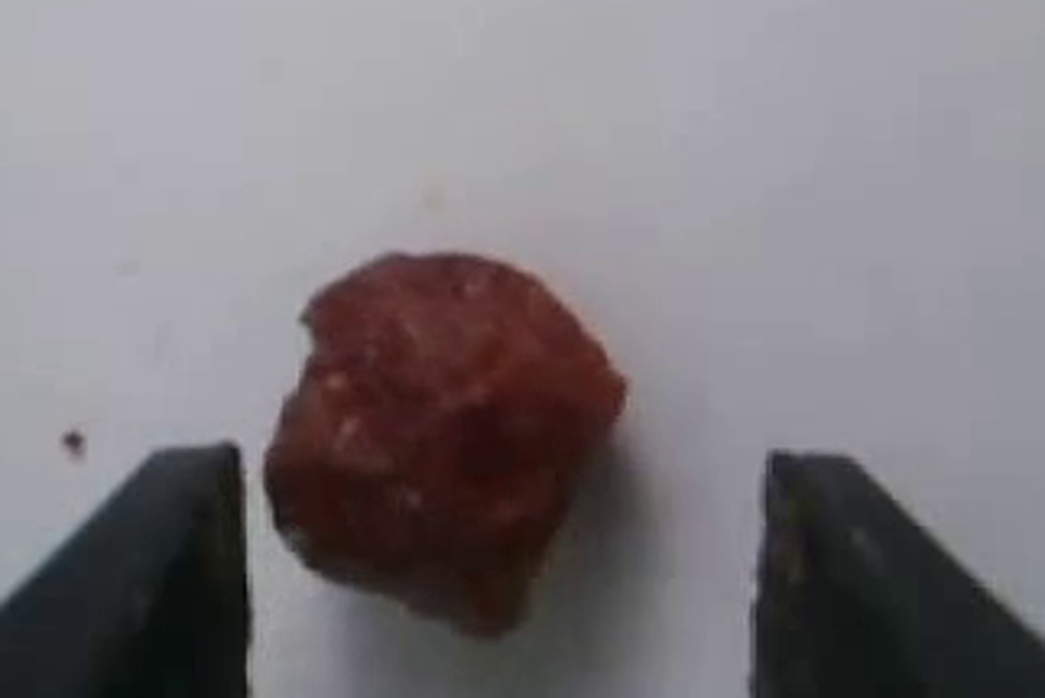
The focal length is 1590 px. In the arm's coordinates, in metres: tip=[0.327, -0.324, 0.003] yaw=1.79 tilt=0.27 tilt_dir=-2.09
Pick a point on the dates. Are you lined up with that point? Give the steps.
Dates: pixel (436, 433)
Going straight down, the gripper lands at: (519, 567)
Gap right in the image ~ -0.006 m
Gap up in the image ~ 0.011 m
Image right, in the arm's axes = (cos(yaw), sin(yaw)) = (cos(1.79), sin(1.79)) = (-0.217, 0.976)
Image up, in the arm's axes = (-sin(yaw), cos(yaw)) = (-0.976, -0.217)
Move = gap right * image right + gap up * image up = -0.006 * (-0.217, 0.976) + 0.011 * (-0.976, -0.217) = (-0.009, -0.008) m
New position = tip + move = (0.327, -0.324) + (-0.009, -0.008) = (0.318, -0.332) m
Length of the move = sqrt((-0.009)**2 + (-0.008)**2) = 0.012 m
Lined up (within 0.02 m)? 0.012 < 0.02, so yes
